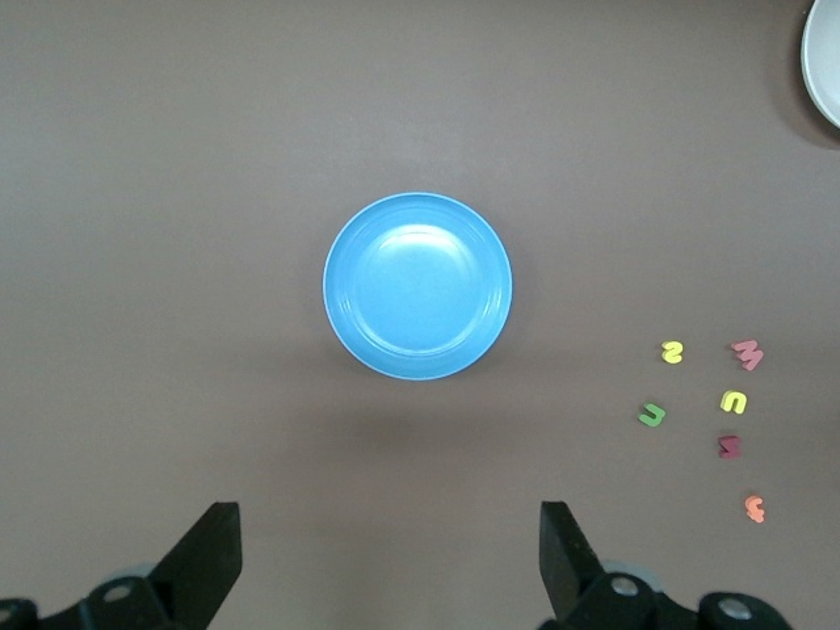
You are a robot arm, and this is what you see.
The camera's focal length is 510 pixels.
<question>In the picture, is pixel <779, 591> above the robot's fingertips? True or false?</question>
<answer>False.</answer>
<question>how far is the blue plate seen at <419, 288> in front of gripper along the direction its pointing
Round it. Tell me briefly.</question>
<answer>The approach-axis offset between the TCP and the blue plate seen at <419, 288> is 15 in.</answer>
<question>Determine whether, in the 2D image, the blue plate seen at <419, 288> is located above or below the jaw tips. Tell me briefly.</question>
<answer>The blue plate seen at <419, 288> appears above the jaw tips in the 2D image.</answer>
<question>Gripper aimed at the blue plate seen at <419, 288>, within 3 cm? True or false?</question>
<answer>false</answer>
